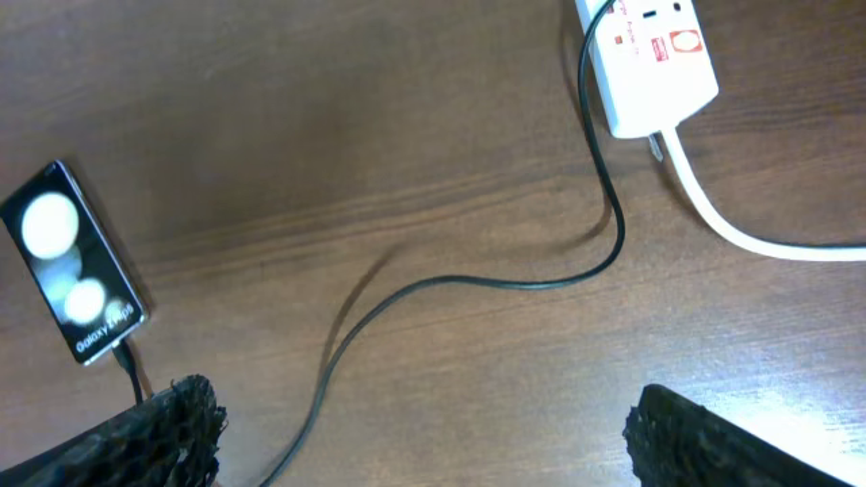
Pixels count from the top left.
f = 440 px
1. fingertips to the white plug block at (651, 56), full move in tool frame pls
Right by 14.1 centimetres / up by 6.4 centimetres / forward by 23.4 centimetres
2. The phone at (46, 214) right of the gripper? Return a boolean.
False
3. Would a 40 centimetres advance of the TCP along its approach vector fall short of the phone at (46, 214)? Return a boolean.
False
